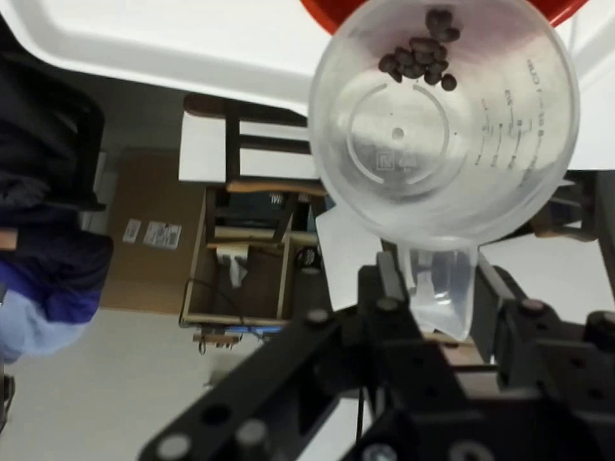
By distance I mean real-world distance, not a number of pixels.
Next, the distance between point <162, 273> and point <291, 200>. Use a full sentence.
The estimated distance from point <291, 200> to point <162, 273> is 2.8 feet.
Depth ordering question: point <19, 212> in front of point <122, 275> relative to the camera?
yes
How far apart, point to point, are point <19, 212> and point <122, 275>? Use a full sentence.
The vector from point <19, 212> to point <122, 275> has a length of 3.1 feet.
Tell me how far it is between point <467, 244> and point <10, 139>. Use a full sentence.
Point <467, 244> and point <10, 139> are 4.2 feet apart.
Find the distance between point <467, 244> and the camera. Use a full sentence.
Relative to the camera, point <467, 244> sits at a depth of 0.5 feet.
